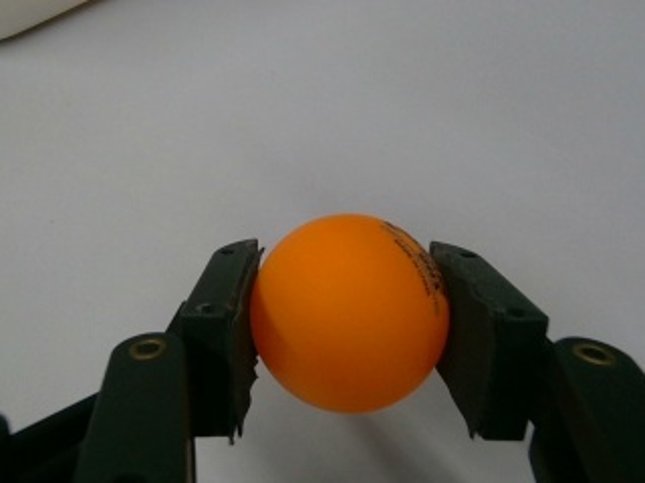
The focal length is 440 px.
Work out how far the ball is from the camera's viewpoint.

It's about 7.4 cm away.

